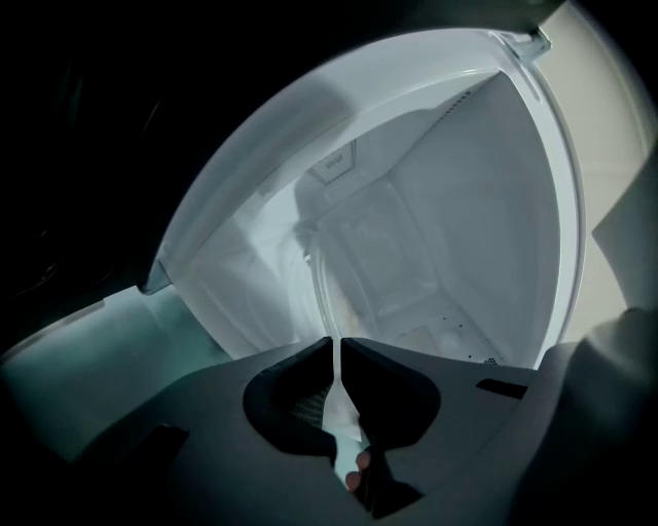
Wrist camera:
**Question:** Tell me how far into the scene the spot at (390,228) sits, measured from the camera.
**Answer:** 30.4 cm.

**Question:** Now find how far the spot at (334,227) is from the spot at (389,216).
**Answer:** 11.3 cm.

**Question:** Can you tell how far the spot at (389,216) is from the camera?
**Answer:** 29.6 cm.

**Question:** Estimate the camera's range to the spot at (334,227).
**Answer:** 31.6 cm.

**Question:** Camera distance of the spot at (240,351)?
**Answer:** 9.5 cm.

**Question:** Work out how far the spot at (378,231) is from the spot at (240,351).
**Answer:** 30.1 cm.

